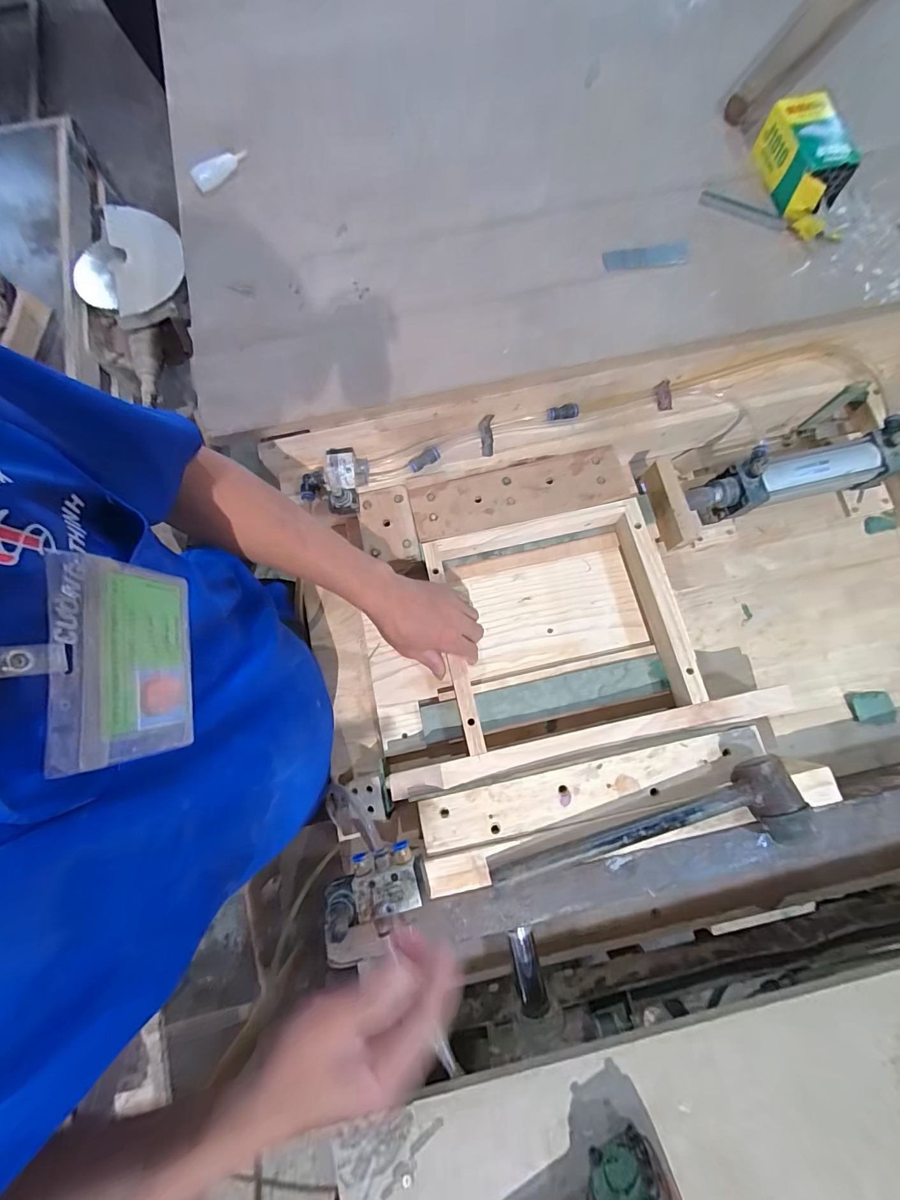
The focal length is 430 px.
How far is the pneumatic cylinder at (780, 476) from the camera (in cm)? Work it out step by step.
Edges: (686, 497), (899, 447)
Actual size ≈ 29.7 cm
Size in the image = √((899 - 686)² + (497 - 447)²) = 219 px
Depth = focal length · actual size / size in the image = 430 · 29.7 / 219 = 58.3 cm
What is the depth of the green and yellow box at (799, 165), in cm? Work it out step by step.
Edges: (766, 118), (824, 233)
Actual size ≈ 15.7 cm
Size in the image = √((824 - 766)² + (233 - 118)²) = 129 px
Depth = focal length · actual size / size in the image = 430 · 15.7 / 129 = 52.3 cm
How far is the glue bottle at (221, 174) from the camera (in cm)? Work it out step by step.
Edges: (191, 180), (247, 152)
Actual size ≈ 8.2 cm
Size in the image = √((247 - 191)² + (180 - 152)²) = 63 px
Depth = focal length · actual size / size in the image = 430 · 8.2 / 63 = 56.0 cm
